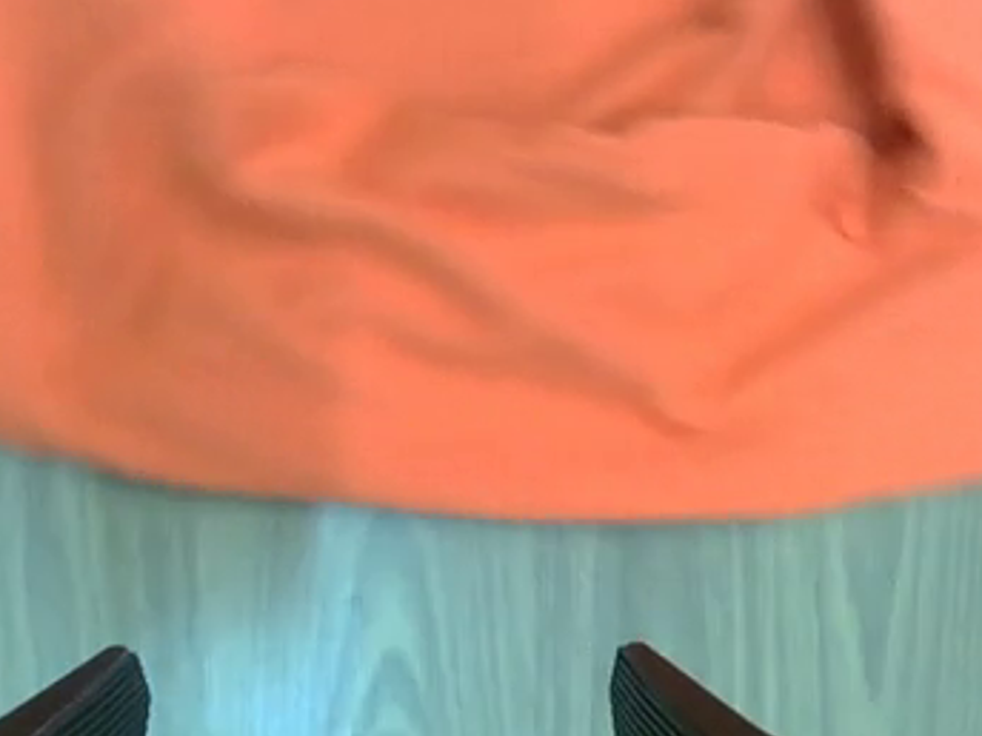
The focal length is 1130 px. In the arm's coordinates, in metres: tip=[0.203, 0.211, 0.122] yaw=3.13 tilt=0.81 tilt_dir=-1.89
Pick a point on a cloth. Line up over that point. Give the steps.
Cloth: at (189, 161)
Going straight down, the gripper lands at: (248, 564)
Offset right in the picture ≈ -0.011 m
Offset up in the picture ≈ 0.085 m
Picture right, in the arm's axes = (cos(yaw), sin(yaw)) = (cos(3.13), sin(3.13)) = (-1.000, 0.012)
Picture up, in the arm's axes = (-sin(yaw), cos(yaw)) = (-0.012, -1.000)
Move = offset right × picture right + offset up × picture up = -0.011 × (-1.000, 0.012) + 0.085 × (-0.012, -1.000) = (0.010, -0.085) m
New position = tip + move = (0.203, 0.211) + (0.010, -0.085) = (0.213, 0.126) m
Length of the move = √(0.010² + (-0.085)²) = 0.086 m
Lined up before the move (within 0.02 m)? 0.086 ≥ 0.02, so no
